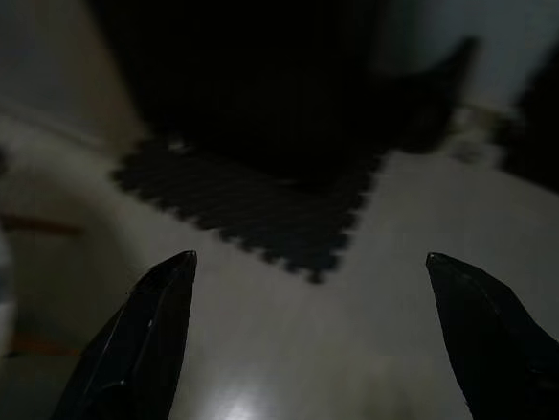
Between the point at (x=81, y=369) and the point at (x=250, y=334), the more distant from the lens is the point at (x=250, y=334).
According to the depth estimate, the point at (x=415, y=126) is 871 mm from the camera.
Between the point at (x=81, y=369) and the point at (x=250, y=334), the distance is 739 mm.
